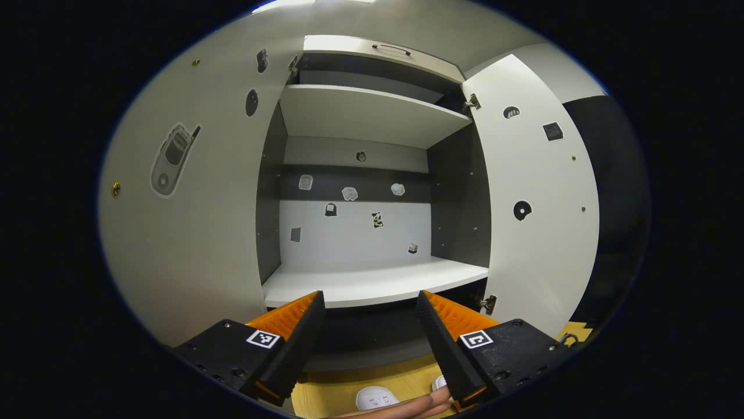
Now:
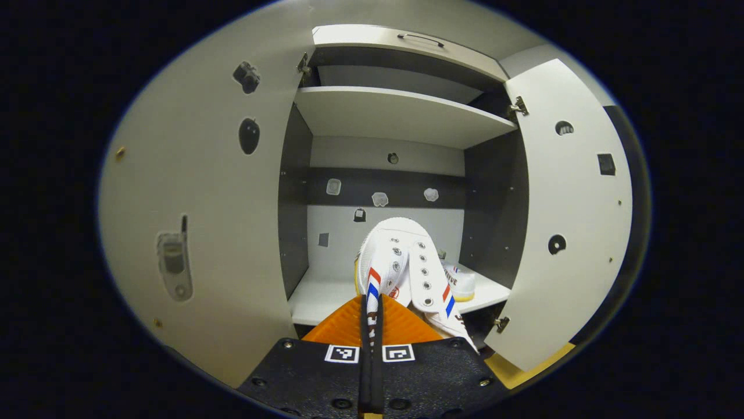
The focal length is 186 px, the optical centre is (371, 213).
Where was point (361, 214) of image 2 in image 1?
[332, 208]
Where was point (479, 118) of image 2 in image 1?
[439, 114]
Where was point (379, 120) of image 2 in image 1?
[350, 119]
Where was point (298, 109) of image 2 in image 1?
[280, 106]
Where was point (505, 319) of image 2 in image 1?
[492, 297]
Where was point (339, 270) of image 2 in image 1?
[312, 263]
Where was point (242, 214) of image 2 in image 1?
[233, 162]
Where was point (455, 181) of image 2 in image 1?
[420, 177]
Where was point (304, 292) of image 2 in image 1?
[277, 281]
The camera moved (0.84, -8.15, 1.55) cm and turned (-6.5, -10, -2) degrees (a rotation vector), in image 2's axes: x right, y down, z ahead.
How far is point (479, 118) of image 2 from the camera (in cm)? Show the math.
Same point in image 1: (439, 114)
Lens distortion: too large to triangulate
Depth by eye ~ 29.3 cm
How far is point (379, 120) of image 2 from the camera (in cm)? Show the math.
Same point in image 1: (350, 119)
Lens distortion: too large to triangulate
Depth by eye ~ 36.9 cm
